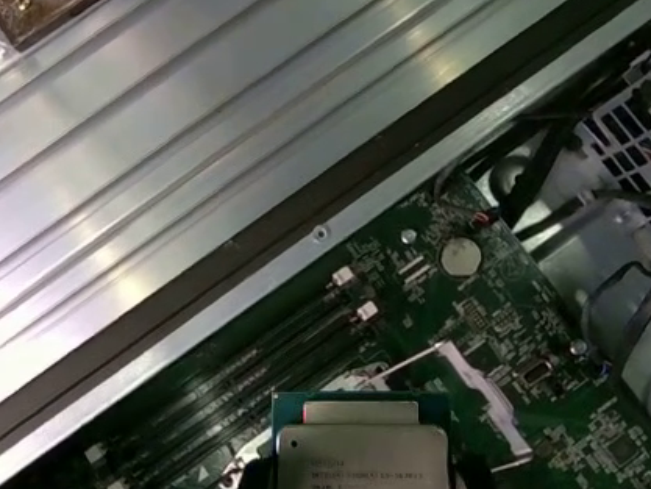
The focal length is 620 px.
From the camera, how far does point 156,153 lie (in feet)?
1.17

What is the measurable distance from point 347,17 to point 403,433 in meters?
0.27

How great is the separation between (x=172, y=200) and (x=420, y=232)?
0.14 m

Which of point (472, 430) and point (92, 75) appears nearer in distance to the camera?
point (472, 430)

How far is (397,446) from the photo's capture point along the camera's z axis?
0.16 metres

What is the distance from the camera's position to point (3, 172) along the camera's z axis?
0.36m

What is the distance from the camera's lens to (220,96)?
35.7 cm

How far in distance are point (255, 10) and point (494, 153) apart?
162 mm

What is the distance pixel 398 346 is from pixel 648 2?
19.4 cm

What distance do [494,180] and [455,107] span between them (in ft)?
0.57

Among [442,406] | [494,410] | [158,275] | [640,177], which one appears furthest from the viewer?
[158,275]

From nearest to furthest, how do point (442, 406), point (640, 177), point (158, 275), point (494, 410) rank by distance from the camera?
point (442, 406) < point (494, 410) < point (640, 177) < point (158, 275)

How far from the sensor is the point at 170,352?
0.17 meters

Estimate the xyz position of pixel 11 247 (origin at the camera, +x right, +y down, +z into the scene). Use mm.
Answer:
(-182, 2, 355)

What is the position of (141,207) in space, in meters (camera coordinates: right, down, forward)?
(-0.106, -0.022, 0.354)

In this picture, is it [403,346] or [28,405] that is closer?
[28,405]

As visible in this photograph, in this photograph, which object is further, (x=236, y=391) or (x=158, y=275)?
(x=158, y=275)

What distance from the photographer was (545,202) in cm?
33.7

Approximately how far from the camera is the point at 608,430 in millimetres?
310

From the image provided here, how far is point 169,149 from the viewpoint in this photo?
356 millimetres

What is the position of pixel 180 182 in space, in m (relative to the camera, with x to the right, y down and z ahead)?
(-0.084, -0.036, 0.354)

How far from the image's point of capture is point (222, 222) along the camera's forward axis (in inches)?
13.92

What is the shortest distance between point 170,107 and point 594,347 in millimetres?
264
